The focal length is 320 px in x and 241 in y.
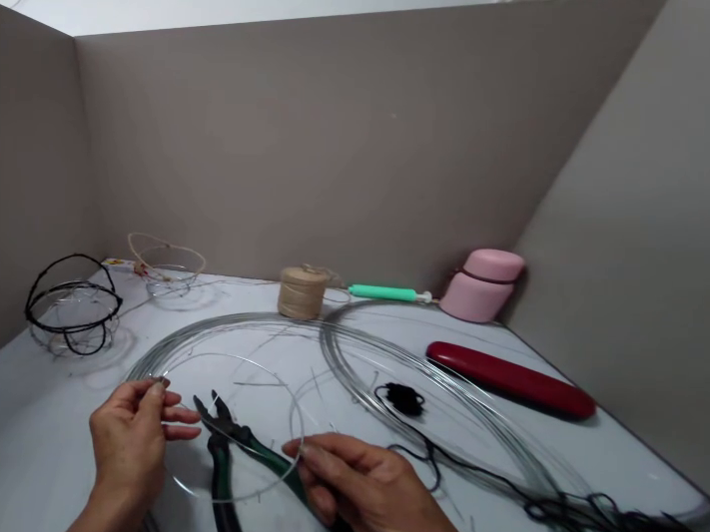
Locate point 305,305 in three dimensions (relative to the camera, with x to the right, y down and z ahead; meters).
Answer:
(-0.080, 0.090, 0.590)

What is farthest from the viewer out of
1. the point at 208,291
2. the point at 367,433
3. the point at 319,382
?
the point at 208,291

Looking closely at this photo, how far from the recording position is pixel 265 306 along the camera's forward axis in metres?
0.63

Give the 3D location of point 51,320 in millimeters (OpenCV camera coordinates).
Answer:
(-478, 143, 401)

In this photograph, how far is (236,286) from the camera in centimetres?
67.1

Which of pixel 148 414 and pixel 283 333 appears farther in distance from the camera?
pixel 283 333

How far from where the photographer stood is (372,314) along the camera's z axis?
71.2 centimetres

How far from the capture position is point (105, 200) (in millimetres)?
555

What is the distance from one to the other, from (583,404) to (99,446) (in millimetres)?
572

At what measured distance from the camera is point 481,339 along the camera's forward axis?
711mm

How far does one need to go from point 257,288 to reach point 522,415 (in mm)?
416

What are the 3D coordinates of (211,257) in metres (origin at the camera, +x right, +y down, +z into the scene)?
(-0.376, -0.020, 0.864)

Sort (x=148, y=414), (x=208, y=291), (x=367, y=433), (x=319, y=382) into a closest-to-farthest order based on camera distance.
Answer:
1. (x=148, y=414)
2. (x=367, y=433)
3. (x=319, y=382)
4. (x=208, y=291)

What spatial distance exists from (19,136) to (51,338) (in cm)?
57.2

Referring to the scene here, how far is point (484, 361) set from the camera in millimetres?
624

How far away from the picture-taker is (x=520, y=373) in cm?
62.1

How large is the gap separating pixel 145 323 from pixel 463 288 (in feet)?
1.90

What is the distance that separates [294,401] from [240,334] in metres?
0.15

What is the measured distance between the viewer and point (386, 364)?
57.2cm

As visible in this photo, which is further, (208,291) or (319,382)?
(208,291)

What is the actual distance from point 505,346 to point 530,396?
12.7 cm

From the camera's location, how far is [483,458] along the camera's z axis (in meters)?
0.48

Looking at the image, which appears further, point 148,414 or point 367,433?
point 367,433
